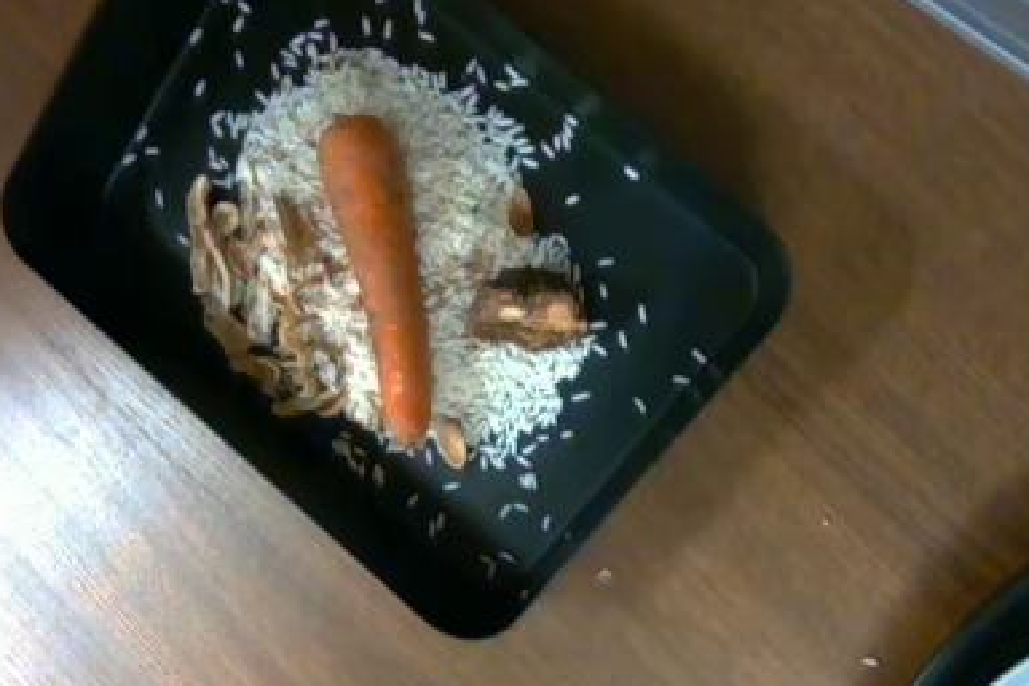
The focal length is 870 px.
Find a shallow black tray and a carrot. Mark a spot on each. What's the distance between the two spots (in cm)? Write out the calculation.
Shallow black tray: pixel (700, 261), depth ~ 32.3 cm
Carrot: pixel (360, 162), depth ~ 31.9 cm
Gap in the image plane ~ 13.0 cm
Depth gap = 32.3 - 31.9 = 0.4 cm
Distance = sqrt(gap in the image plane**2 + depth gap**2) = sqrt(13.0**2 + 0.4**2) = 13.0 cm
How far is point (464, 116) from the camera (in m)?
0.33
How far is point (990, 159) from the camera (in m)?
0.30
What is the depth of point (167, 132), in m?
0.37
